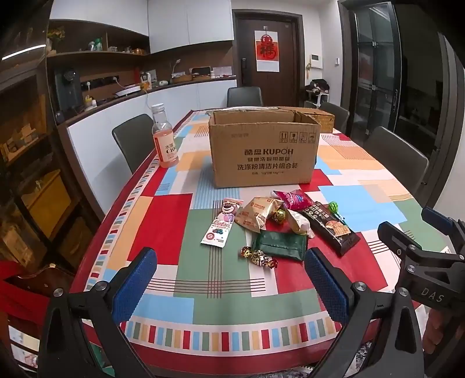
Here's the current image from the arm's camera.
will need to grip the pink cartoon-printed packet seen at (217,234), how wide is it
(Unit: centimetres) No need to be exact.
3cm
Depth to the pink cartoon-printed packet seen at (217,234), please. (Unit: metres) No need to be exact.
0.30m
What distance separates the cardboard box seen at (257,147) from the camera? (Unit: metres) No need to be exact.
0.35m
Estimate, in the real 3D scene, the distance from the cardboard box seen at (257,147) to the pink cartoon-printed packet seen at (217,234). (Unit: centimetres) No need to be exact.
19cm
